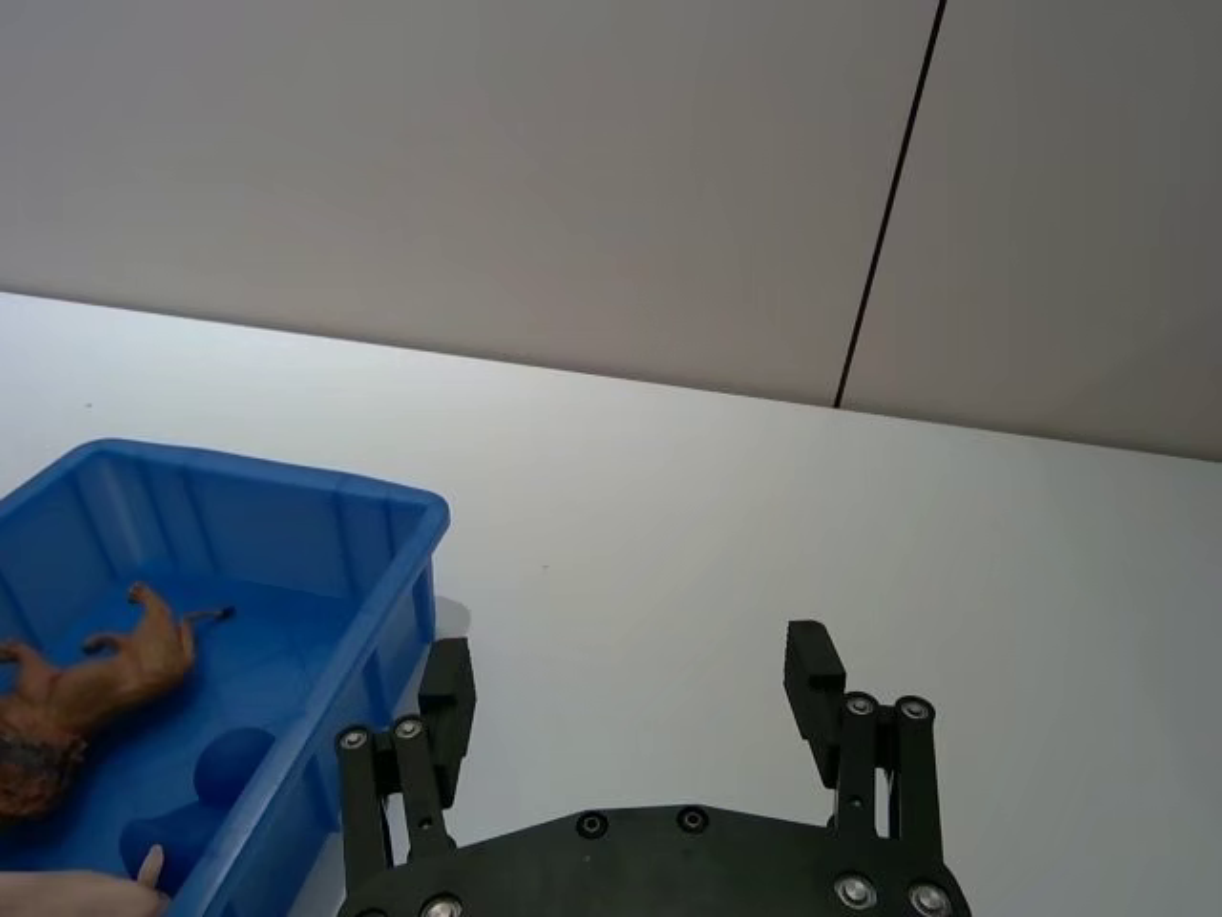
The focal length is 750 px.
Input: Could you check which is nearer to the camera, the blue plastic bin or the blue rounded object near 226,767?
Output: blue rounded object
